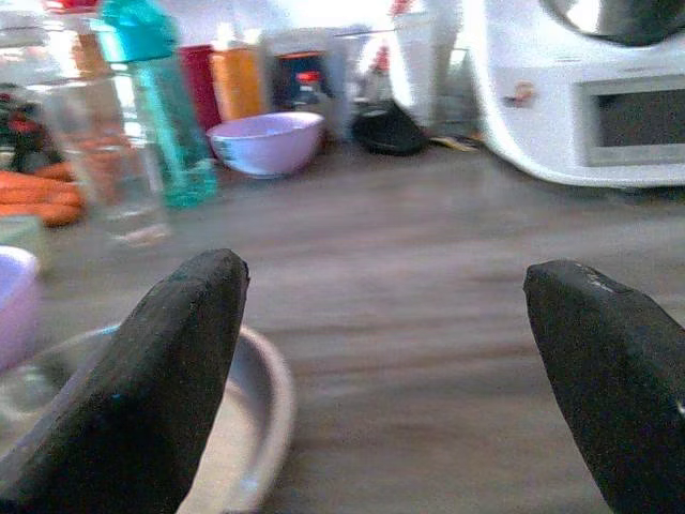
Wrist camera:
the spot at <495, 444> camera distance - 17.0 centimetres
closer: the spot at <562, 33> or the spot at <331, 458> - the spot at <331, 458>
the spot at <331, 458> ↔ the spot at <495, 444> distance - 6.5 centimetres
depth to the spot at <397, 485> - 16.1 centimetres
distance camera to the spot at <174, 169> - 44.9 centimetres
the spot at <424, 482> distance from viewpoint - 16.0 centimetres
